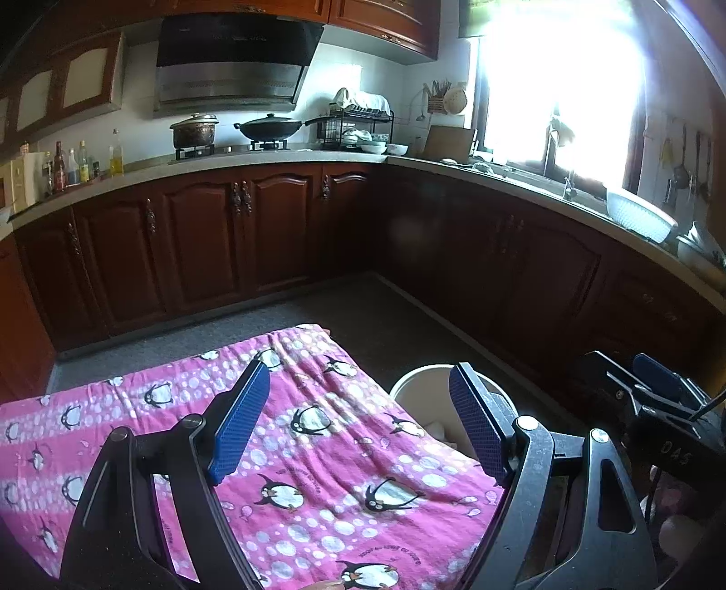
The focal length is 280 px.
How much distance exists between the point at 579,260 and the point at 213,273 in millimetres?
1559

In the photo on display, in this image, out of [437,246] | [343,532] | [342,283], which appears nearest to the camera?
[343,532]

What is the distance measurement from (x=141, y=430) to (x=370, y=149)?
1.748m

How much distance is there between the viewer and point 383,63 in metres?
1.623

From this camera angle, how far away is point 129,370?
36.47 inches

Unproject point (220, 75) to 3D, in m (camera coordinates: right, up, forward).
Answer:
(-0.788, 1.264, 1.064)

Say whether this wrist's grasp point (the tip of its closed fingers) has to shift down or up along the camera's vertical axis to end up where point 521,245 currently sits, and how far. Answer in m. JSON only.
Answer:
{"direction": "up", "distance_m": 0.244}

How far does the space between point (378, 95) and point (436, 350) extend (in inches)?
67.99

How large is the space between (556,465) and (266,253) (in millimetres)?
1410

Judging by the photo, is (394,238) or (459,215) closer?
(459,215)

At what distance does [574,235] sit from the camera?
764mm

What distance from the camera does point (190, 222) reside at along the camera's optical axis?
1.034 meters

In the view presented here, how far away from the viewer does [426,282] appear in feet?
4.873

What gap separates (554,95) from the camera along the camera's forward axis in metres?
0.939

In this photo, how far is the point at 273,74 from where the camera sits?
1.221 meters

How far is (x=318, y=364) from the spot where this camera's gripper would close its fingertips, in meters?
0.318

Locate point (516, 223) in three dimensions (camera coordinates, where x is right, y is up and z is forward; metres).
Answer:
(0.625, 0.293, 0.964)

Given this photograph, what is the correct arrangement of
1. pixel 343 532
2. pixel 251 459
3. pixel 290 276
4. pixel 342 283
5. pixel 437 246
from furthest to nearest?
1. pixel 342 283
2. pixel 290 276
3. pixel 437 246
4. pixel 251 459
5. pixel 343 532

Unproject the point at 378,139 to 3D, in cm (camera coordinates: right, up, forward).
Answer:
(13.4, 107.9, 169.2)

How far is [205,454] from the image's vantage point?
62 millimetres

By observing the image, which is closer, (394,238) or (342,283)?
(394,238)

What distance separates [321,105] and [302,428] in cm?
195.2

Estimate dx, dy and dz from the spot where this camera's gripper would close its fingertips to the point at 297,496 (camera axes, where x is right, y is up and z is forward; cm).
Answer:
(-6.9, -18.8, 12.1)

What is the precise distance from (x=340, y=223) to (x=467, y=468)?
140.9cm

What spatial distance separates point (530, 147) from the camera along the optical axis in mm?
1290

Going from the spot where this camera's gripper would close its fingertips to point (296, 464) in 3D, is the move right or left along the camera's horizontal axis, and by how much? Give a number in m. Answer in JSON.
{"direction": "left", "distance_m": 0.074}
